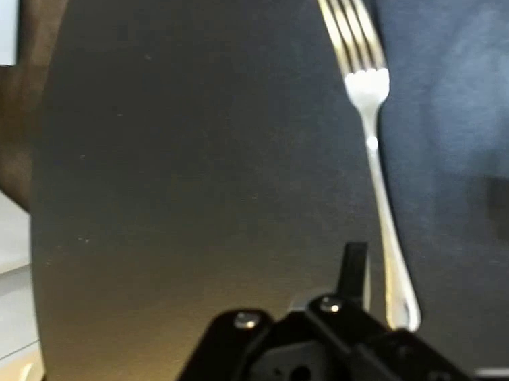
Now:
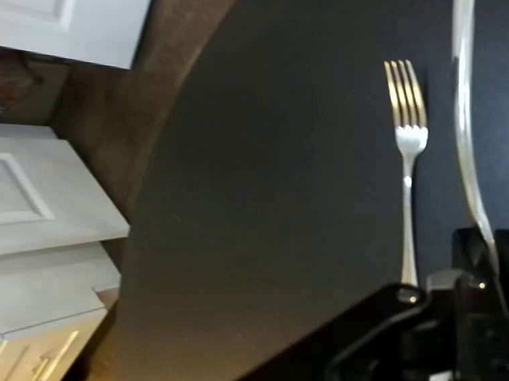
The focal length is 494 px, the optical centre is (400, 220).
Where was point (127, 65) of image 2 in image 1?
[10, 61]
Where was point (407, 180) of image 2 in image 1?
[371, 141]
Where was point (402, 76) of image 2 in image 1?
[341, 2]
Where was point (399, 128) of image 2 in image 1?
[349, 76]
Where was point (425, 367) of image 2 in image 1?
on the gripper
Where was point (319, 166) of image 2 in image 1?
[251, 144]
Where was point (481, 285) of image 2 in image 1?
on the gripper
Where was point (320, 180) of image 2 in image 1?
[257, 161]
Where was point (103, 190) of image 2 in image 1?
[20, 208]
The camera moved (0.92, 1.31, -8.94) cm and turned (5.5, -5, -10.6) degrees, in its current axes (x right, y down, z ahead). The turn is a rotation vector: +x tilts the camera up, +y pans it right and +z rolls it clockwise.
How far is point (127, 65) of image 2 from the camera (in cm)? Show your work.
Same point in image 1: (10, 61)
Lens distortion: small
With the camera's turn undone = (10, 61) rotated by (-5.5, 5, 10.6) degrees = (114, 61)
Parallax in x = 114 - 127 = -13 px
Pixels from centre = 114 - 400 = -286 px
Depth = (focal length · move right - pixels from centre · move ahead) / parallax = (494 · 0.92 - (-286) · (-8.94)) / (-13) = (454.48 - 2556.84) / (-13) = -2102.36 / (-13) = 161.7 cm
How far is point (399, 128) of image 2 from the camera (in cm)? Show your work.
Same point in image 1: (349, 76)
Lens distortion: small
With the camera's turn undone = (349, 76) rotated by (-5.5, 5, 10.6) degrees = (415, 124)
Parallax in x = 415 - 399 = 16 px
Pixels from centre = 415 - 400 = 15 px
Depth = (focal length · move right - pixels from centre · move ahead) / parallax = (494 · 0.92 - 15 · (-8.94)) / 16 = (454.48 - (-134.1)) / 16 = 588.58 / 16 = 36.8 cm
